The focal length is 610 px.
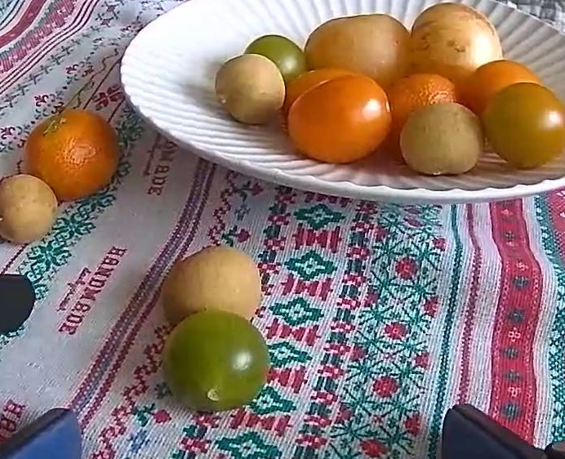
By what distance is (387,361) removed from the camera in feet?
0.565

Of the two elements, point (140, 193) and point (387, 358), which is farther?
point (140, 193)

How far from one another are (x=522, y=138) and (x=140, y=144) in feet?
0.489

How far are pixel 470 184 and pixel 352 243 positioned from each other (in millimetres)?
43

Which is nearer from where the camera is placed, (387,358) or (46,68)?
(387,358)

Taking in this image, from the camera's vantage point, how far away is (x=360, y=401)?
16.3cm

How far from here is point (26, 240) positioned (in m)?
0.209

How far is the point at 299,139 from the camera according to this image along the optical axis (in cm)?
21.2

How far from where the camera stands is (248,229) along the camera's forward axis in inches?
8.32

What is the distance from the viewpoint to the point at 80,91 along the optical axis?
0.286 m

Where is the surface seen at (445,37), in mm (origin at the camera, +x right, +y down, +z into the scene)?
(66, -78, 232)

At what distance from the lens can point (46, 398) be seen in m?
0.160

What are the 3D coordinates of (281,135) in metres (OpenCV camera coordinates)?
(0.000, -0.037, 0.235)

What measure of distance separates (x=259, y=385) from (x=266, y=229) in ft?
0.224

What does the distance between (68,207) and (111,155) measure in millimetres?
27

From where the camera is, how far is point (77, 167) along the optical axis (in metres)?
0.219

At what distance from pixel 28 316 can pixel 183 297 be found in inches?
2.04

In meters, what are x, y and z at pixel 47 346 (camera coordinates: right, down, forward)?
(-0.072, 0.035, 0.175)

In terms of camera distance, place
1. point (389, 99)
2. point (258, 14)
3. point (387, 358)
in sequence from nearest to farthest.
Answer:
point (387, 358) < point (389, 99) < point (258, 14)

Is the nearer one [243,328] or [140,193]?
[243,328]

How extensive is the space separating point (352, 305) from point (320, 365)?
0.026 m

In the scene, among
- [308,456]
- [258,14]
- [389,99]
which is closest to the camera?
[308,456]

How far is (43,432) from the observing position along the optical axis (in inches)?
4.16
